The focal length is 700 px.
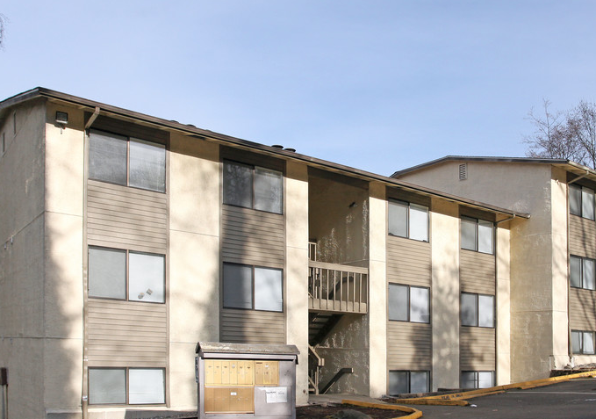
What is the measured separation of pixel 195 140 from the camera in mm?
17723

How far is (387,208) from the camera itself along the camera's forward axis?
73.2ft

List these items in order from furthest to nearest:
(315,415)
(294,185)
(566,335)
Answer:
(566,335), (294,185), (315,415)

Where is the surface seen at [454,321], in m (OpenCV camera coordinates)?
(5.40, 3.85, 23.87)

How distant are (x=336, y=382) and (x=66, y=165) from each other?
35.7ft

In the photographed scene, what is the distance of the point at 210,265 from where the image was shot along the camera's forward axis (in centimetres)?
1749

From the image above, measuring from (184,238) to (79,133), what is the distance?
11.0 feet

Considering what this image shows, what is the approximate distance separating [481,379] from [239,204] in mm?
12085

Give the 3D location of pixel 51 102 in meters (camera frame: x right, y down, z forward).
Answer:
(-5.18, -2.25, 15.46)

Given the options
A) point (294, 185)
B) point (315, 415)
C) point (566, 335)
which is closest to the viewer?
point (315, 415)

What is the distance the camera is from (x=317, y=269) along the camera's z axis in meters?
20.6

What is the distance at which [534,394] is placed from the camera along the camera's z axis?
57.7 ft

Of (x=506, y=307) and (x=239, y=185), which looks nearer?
(x=239, y=185)

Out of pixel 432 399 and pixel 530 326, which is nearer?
pixel 432 399

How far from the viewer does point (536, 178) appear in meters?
26.2

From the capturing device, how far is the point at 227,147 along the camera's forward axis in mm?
18269

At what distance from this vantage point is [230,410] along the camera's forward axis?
12.3 m

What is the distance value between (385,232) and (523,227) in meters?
7.38

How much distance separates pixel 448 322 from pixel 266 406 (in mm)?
12416

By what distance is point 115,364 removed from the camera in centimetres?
1559

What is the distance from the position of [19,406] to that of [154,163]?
6.47m

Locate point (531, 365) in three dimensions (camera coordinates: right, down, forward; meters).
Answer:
(8.69, 5.82, 25.41)

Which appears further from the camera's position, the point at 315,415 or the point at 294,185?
the point at 294,185
